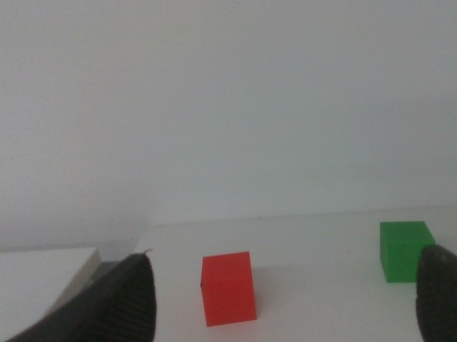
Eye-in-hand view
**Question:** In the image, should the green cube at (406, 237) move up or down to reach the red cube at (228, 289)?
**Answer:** Down.

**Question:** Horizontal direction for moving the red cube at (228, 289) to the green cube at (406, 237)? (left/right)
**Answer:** Right.

